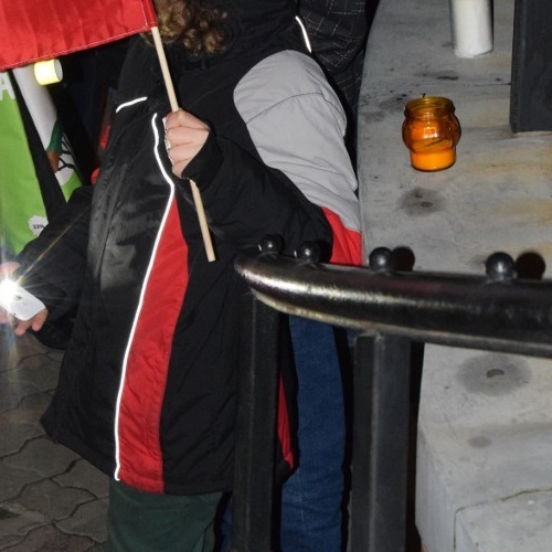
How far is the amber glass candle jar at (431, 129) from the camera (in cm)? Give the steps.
Endpoints: (431, 95), (431, 172)
True size ≈ 14.6 cm
Size in the image = 172 - 95 = 77 px
Focal length ≈ 1620 px
Depth = focal length · true size / size in the image = 1620 · 14.6 / 77 = 307.2 cm
